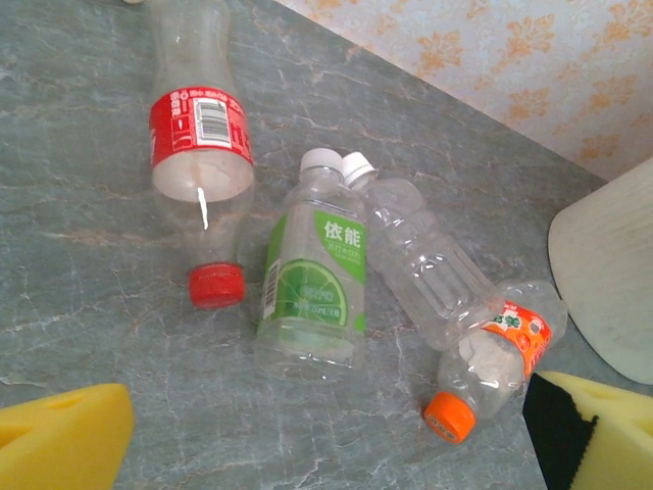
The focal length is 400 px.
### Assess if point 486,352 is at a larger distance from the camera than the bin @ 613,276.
no

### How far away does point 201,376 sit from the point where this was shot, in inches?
9 in

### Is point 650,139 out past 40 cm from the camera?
yes

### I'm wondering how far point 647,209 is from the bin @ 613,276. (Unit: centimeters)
7 cm

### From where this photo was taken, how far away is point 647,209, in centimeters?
36 cm

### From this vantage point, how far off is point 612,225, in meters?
0.39 m

